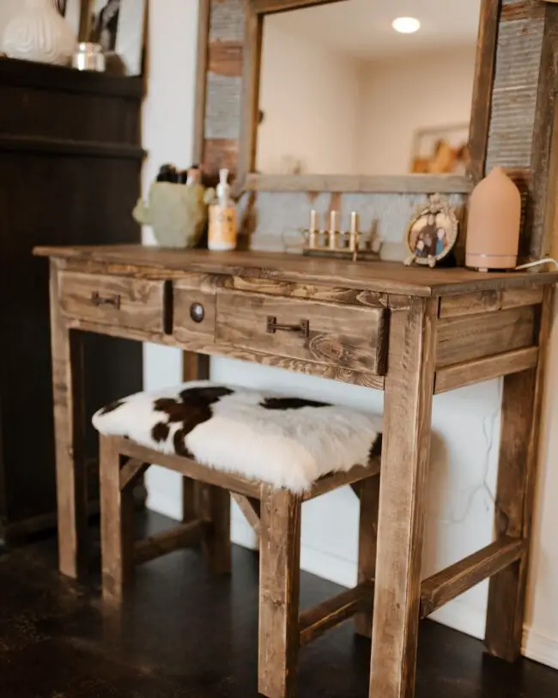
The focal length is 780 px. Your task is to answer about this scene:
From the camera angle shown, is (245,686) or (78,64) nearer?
(245,686)

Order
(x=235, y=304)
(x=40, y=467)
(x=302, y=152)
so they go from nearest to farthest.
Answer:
(x=235, y=304), (x=302, y=152), (x=40, y=467)

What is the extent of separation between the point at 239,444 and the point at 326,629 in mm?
411

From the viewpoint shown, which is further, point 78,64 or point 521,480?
point 78,64

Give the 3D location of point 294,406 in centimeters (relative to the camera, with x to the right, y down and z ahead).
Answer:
(4, 13, 173)

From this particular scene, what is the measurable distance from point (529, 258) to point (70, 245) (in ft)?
3.97

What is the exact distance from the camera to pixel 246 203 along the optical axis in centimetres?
202

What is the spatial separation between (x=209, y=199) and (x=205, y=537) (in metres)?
0.88

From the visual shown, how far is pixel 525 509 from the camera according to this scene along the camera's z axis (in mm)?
1634

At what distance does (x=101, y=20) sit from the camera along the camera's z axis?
233 centimetres

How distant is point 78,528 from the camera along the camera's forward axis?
79.2 inches

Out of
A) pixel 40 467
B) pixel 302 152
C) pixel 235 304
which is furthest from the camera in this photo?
pixel 40 467

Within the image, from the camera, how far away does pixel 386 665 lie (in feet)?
4.56

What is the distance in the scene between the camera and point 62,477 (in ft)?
6.59

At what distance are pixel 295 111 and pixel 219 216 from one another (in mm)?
315

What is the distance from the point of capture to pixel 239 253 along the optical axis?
1874mm

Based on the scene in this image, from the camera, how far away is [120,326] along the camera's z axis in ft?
5.78

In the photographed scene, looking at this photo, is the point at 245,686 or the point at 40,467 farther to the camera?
the point at 40,467

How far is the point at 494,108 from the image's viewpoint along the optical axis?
1.57m

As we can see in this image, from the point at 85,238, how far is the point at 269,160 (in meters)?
0.61

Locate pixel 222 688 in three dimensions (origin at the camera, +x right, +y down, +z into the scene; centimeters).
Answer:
(-11, 68, 156)

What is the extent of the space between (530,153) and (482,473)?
2.26 feet

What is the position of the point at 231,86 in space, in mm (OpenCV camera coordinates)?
(-124, -682, 2033)
